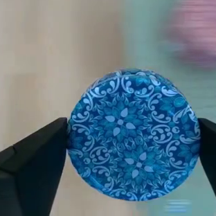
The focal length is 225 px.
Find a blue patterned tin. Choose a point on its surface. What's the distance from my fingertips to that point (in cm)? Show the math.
Where the fingertips would meet: pixel (135, 128), depth ≈ 10.9 cm
Blue patterned tin: pixel (133, 139), depth ≈ 9.7 cm
Ahead = object depth − fingertip depth = 9.7 − 10.9 = -1.2 cm
Right of the fingertips ≈ -0.2 cm
Down from the fingertips ≈ 0.3 cm
Straight-line distance = √(ahead² + right² + down²) = √((-1.2)² + (-0.2)² + 0.3²) = 1.3 cm
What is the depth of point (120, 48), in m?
0.324
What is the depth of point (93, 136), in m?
0.098
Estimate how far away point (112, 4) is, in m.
0.337
